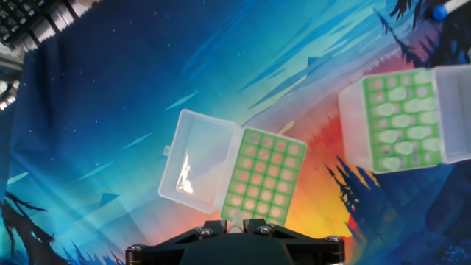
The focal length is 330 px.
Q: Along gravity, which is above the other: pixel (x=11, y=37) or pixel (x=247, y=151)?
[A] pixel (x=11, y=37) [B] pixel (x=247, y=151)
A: B
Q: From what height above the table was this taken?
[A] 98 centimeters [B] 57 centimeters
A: B
